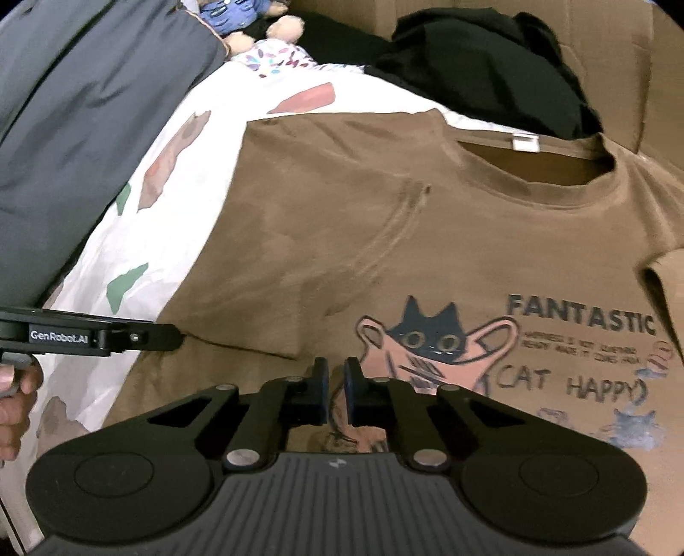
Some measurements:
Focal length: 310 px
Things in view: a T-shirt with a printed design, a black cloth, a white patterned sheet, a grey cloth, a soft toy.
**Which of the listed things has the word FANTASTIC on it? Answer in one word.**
T-shirt

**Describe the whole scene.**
A brown T-shirt with a cat print lies on a white sheet with coloured patches, with one sleeve folded in towards the middle. A black cloth, a grey cloth and part of a soft toy are around it. A black gripper is at the bottom of the view, and a hand holds another black tool at the left that is touching the shirt.

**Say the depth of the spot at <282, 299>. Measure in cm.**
21

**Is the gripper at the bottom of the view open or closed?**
It is slightly open, with a narrow gap between its two fingers.

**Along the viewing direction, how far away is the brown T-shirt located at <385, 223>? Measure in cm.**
23

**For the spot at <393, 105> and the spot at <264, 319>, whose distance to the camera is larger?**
spot at <393, 105>

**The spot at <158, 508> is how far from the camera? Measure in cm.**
4

